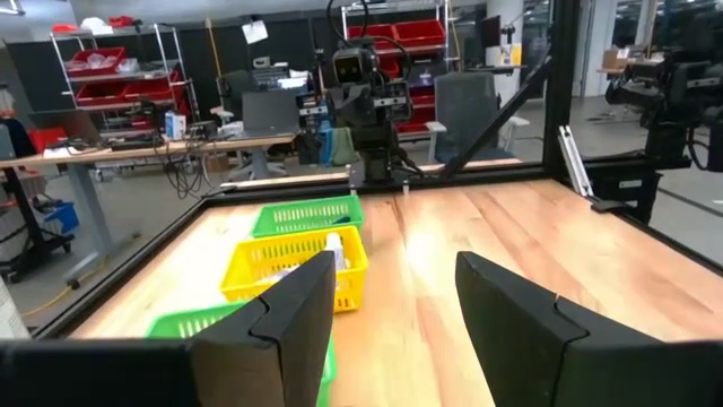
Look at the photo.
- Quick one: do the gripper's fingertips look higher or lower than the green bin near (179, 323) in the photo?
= higher
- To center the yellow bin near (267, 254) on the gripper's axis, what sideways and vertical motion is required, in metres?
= 0.134 left and 0.159 down
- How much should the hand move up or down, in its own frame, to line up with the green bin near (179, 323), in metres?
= 0.153 down
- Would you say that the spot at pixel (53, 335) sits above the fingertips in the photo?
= no
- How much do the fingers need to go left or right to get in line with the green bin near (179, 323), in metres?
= 0.176 left
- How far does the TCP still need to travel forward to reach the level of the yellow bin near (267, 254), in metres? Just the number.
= 0.316
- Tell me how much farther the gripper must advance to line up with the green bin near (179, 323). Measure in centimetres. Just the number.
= 17.1
